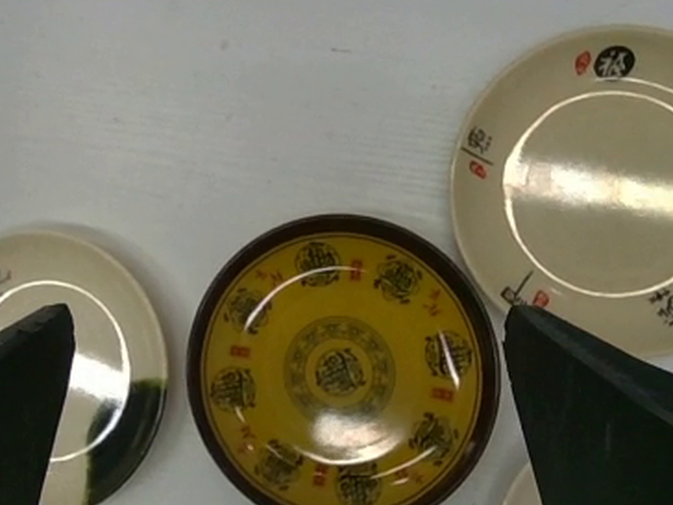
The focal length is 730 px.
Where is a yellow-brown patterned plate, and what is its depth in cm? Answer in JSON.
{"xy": [344, 367], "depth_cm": 35.8}
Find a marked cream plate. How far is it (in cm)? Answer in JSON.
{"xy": [627, 185], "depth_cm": 34.0}
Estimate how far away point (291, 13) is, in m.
0.381
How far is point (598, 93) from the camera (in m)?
0.345
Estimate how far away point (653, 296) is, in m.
0.332
